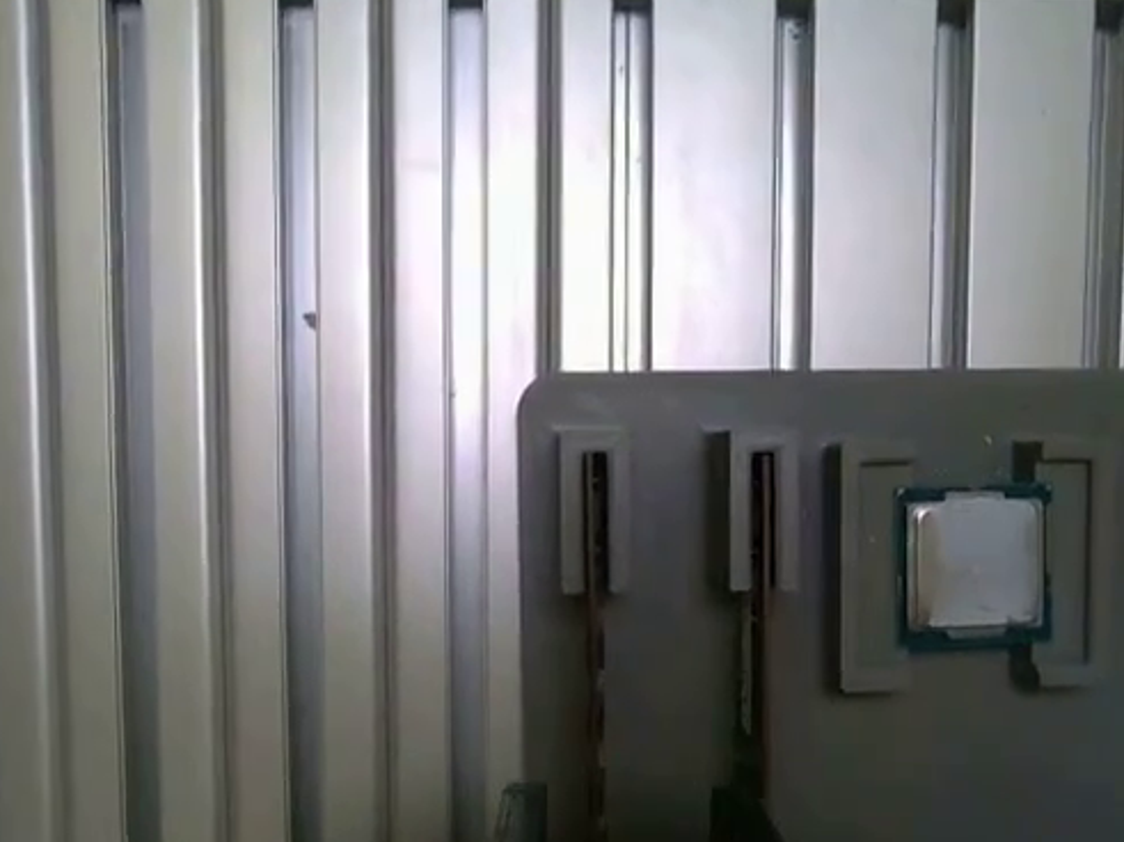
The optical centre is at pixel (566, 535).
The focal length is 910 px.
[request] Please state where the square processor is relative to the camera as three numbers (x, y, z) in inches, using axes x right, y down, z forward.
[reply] (3.6, 0.4, 8.1)
